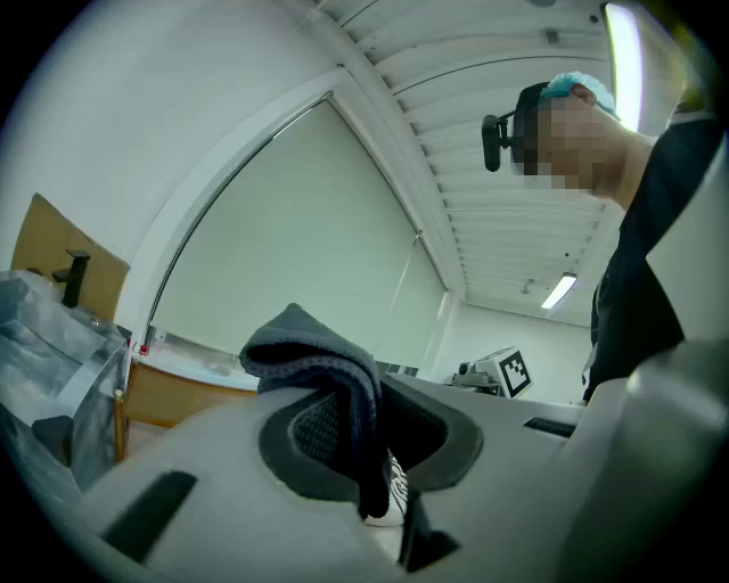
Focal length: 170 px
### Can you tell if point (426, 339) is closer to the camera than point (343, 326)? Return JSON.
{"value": false}

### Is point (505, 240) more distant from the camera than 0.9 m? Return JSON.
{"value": true}

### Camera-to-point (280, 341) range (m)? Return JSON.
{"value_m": 0.09}

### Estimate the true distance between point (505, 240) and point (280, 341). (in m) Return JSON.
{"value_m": 2.81}

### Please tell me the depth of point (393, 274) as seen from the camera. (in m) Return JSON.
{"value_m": 1.85}

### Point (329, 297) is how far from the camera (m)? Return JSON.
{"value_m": 1.27}

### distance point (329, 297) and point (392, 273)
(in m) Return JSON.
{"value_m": 0.83}

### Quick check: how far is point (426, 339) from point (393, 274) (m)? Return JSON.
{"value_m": 1.64}

